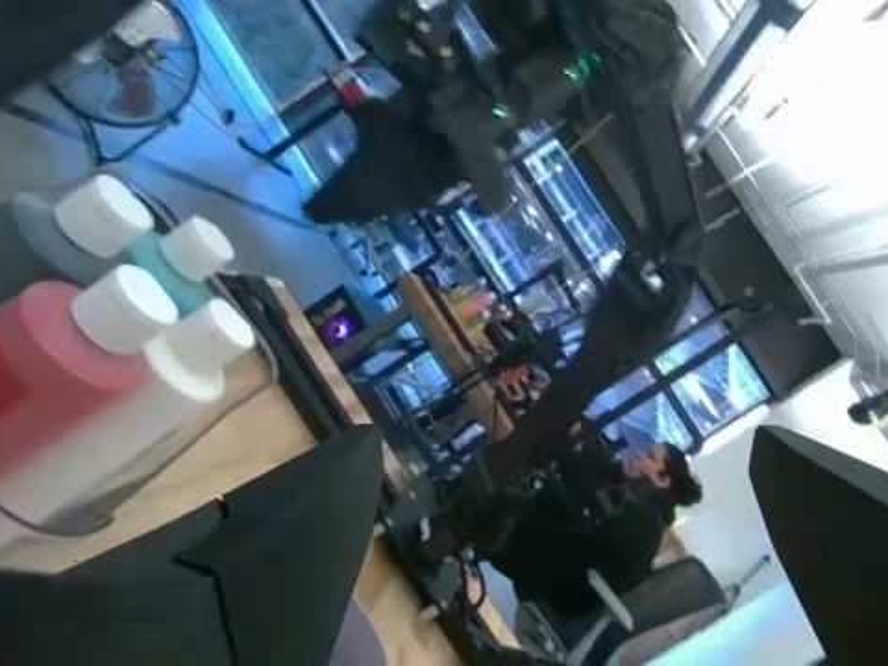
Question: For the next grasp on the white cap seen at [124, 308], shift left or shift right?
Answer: left

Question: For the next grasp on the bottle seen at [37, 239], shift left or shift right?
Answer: left

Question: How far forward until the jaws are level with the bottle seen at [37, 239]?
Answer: about 0.132 m

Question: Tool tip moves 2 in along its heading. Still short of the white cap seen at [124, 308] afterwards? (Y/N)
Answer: Y

